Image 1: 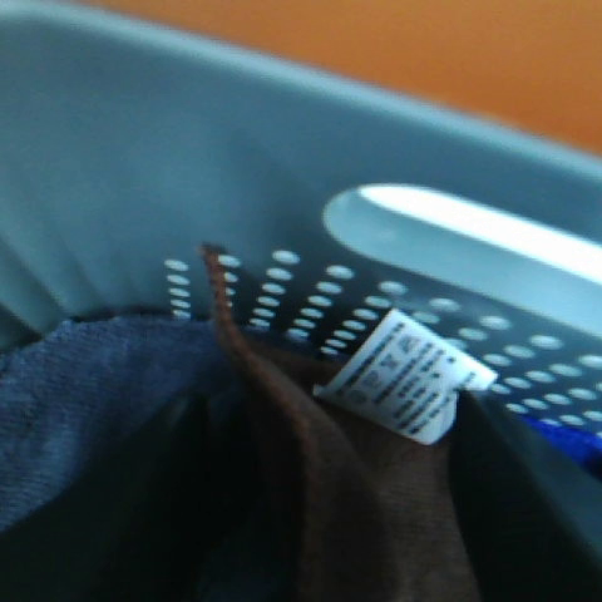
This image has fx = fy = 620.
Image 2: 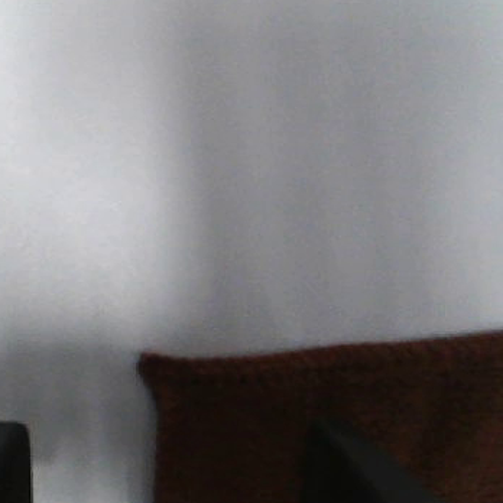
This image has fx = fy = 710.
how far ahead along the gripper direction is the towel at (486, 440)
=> Around 1.2 centimetres.
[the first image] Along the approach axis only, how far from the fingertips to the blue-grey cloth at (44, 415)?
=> Around 1.4 centimetres.
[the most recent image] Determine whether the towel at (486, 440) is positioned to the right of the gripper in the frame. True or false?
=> True.
